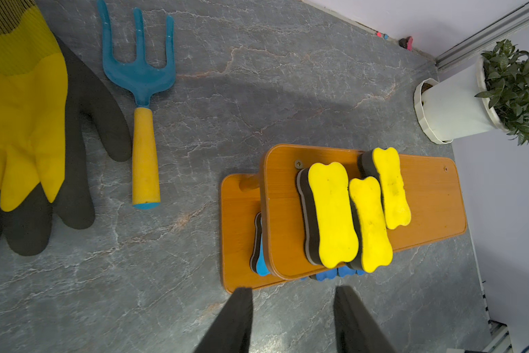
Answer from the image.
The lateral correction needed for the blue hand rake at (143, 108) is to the left.
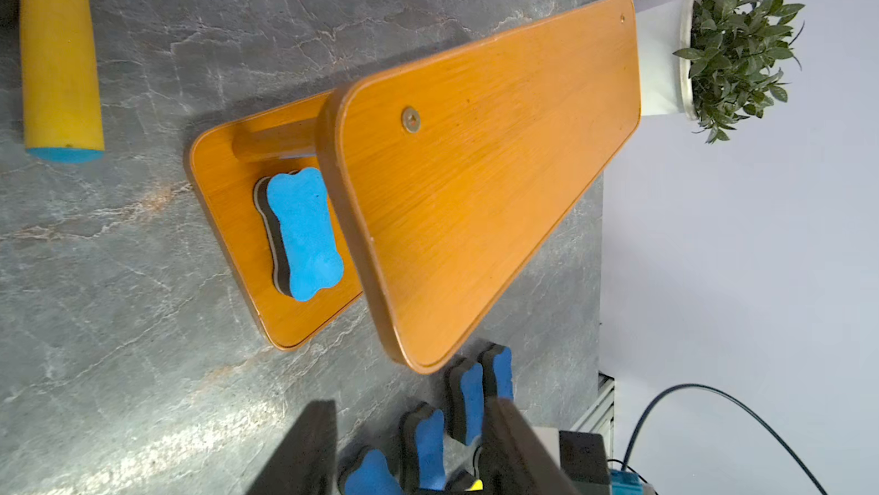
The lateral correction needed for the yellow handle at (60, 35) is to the left.
